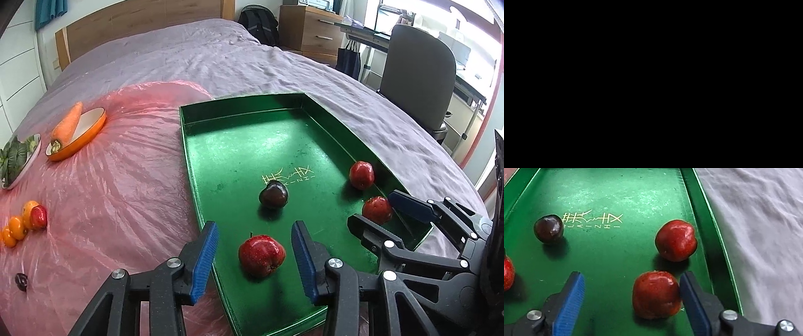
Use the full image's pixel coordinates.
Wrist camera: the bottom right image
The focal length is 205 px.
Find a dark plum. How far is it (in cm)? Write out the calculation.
Position in the image: (549, 229)
Edges: (549, 214), (549, 245)
Size in the image = 245 − 214 = 31 px
Real size ≈ 2.7 cm
Distance from the camera = focal length × real size ÷ size in the image = 205 × 2.7 ÷ 31 = 17.9 cm
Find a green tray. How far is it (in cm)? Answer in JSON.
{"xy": [611, 179], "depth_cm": 26.1}
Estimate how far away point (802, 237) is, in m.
0.165
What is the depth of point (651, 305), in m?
0.117
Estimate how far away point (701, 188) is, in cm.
19.2
